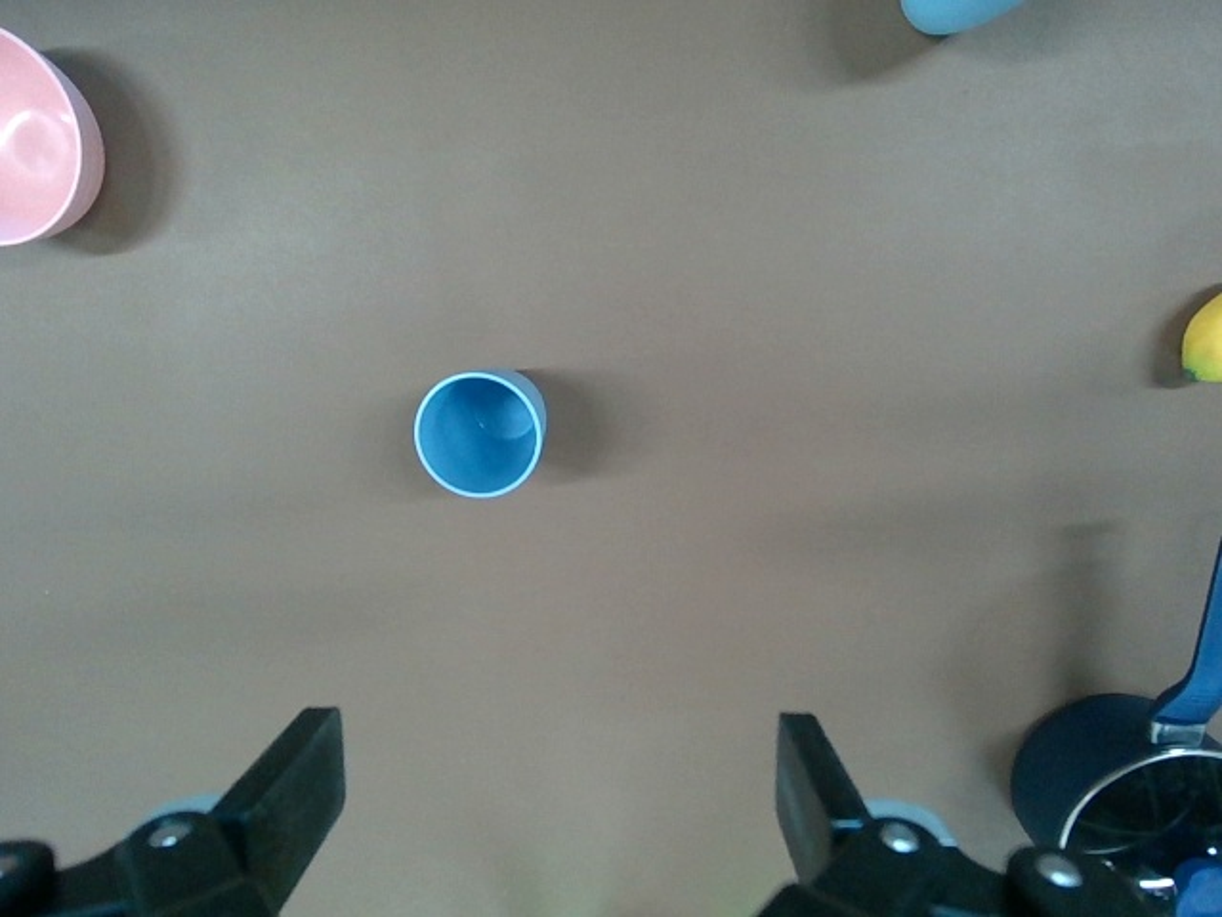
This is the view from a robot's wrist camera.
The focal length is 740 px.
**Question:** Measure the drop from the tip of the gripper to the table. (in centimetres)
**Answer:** 40.2

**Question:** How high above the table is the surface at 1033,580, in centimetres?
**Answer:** 0.0

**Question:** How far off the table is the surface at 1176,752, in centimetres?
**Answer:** 8.4

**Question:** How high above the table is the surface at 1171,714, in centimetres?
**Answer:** 7.4

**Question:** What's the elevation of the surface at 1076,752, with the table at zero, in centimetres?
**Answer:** 5.0

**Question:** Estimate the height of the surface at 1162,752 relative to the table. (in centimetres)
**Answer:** 8.4

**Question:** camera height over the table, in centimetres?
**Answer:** 54.7

